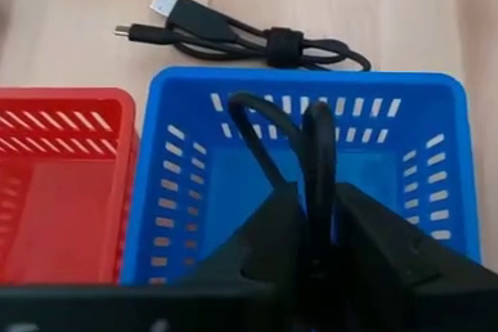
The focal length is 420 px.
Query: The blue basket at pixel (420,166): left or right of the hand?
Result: right
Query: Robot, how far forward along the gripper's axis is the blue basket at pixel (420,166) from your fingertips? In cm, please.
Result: about 5.9 cm
